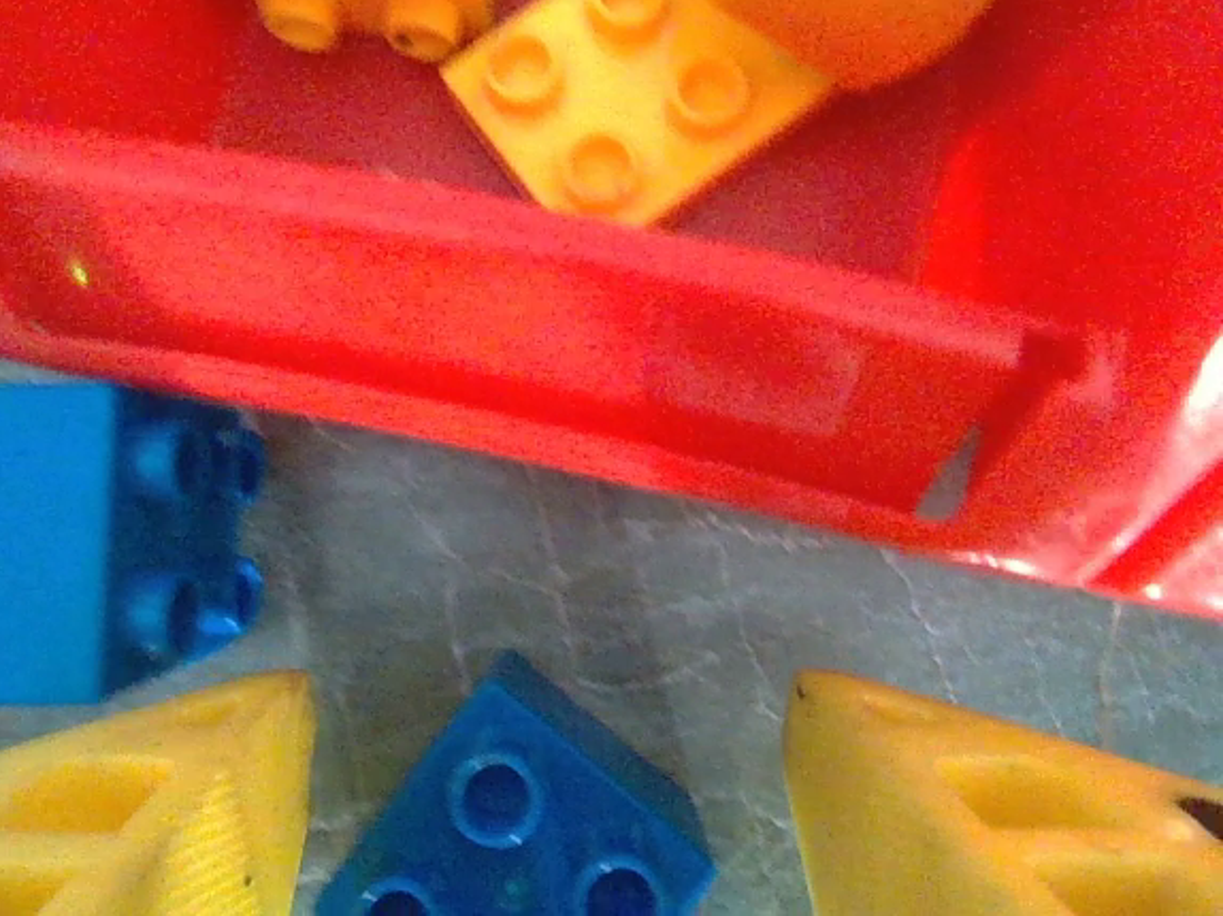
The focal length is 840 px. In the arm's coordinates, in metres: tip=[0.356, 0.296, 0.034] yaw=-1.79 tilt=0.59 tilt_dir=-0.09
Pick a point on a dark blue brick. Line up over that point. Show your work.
Dark blue brick: pixel (510, 831)
Spot straight below the gripper: (553, 711)
Gap right in the image ≈ -0.004 m
Gap up in the image ≈ -0.010 m
Image right, in the arm's axes = (cos(yaw), sin(yaw)) = (cos(-1.79), sin(-1.79)) = (-0.217, -0.976)
Image up, in the arm's axes = (-sin(yaw), cos(yaw)) = (0.976, -0.217)
Move = gap right · image right + gap up · image up = -0.004 · (-0.217, -0.976) + (-0.010) · (0.976, -0.217) = (-0.009, 0.006) m
Goal = tip + move = (0.356, 0.296) + (-0.009, 0.006) = (0.347, 0.302) m
Length of the move = √((-0.009)² + 0.006²) = 0.011 m
Already lined up (within 0.02 m)? 0.011 < 0.02, so yes
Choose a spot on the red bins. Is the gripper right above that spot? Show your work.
Red bins: pixel (501, 341)
Spot straight below the gripper: (553, 711)
Gap right in the image ≈ -0.002 m
Gap up in the image ≈ 0.036 m
Image right, in the arm's axes = (cos(yaw), sin(yaw)) = (cos(-1.79), sin(-1.79)) = (-0.217, -0.976)
Image up, in the arm's axes = (-sin(yaw), cos(yaw)) = (0.976, -0.217)
Move = gap right · image right + gap up · image up = -0.002 · (-0.217, -0.976) + 0.036 · (0.976, -0.217) = (0.036, -0.006) m
Goal = tip + move = (0.356, 0.296) + (0.036, -0.006) = (0.392, 0.290) m
Length of the move = √(0.036² + (-0.006)²) = 0.036 m
Lined up (within 0.02 m)? 0.036 ≥ 0.02, so no
